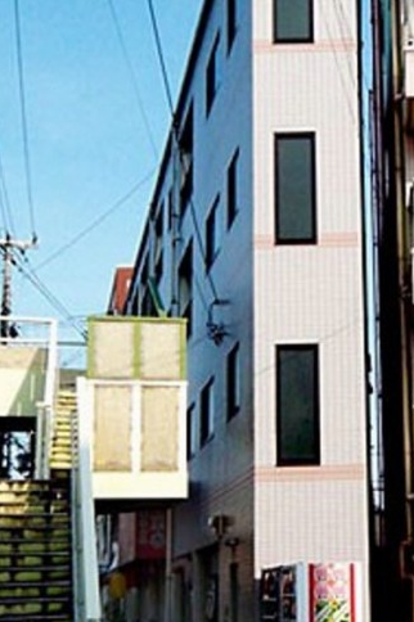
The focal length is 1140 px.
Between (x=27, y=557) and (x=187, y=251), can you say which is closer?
(x=27, y=557)

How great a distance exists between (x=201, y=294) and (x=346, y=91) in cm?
676

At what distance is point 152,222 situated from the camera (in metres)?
33.1

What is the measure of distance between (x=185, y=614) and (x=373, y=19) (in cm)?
1301

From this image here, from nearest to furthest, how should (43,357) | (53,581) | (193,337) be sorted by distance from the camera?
(53,581)
(43,357)
(193,337)

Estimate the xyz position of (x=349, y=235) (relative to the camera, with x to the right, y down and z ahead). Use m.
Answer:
(1.98, -1.05, 16.16)

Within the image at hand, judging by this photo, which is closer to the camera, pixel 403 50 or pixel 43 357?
pixel 403 50

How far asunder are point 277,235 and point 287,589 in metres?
5.11

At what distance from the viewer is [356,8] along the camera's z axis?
56.1 ft

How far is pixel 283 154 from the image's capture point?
1657 centimetres

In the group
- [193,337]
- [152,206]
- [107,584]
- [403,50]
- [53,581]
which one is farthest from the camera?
[107,584]

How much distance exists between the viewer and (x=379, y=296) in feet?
58.2

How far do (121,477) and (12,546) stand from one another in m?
5.64

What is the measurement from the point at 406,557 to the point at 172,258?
1316 cm

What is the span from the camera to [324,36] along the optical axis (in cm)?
1692

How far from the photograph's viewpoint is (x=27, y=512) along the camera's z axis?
12665 mm

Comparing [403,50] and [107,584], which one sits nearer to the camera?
[403,50]

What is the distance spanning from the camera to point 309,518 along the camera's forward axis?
50.5ft

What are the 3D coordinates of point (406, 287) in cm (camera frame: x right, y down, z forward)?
(262, -31, 1525)

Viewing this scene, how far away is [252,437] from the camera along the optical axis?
1589 centimetres

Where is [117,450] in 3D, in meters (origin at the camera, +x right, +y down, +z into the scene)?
(-1.37, 2.14, 17.43)

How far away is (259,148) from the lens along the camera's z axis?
54.2ft

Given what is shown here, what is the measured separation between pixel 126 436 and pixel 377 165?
5870mm
